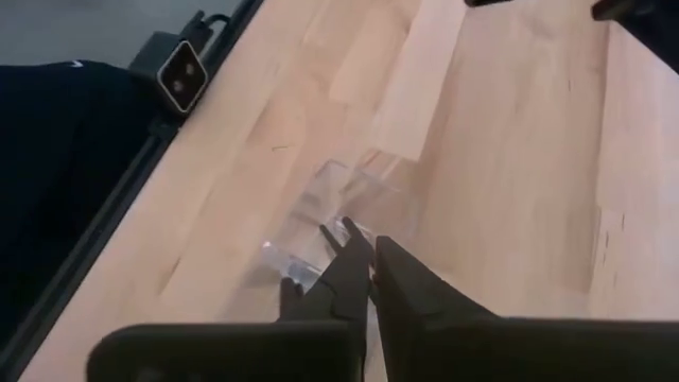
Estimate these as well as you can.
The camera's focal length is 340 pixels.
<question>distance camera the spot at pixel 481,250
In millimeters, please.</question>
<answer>Maybe 249 mm.</answer>
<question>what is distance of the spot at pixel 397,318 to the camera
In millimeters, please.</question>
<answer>About 75 mm from the camera.</answer>
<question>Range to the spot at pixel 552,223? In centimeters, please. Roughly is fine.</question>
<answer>Its depth is about 26 cm.</answer>
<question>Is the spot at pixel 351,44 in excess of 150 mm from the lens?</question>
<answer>yes</answer>
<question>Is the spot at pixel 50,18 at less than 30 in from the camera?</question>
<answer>no</answer>
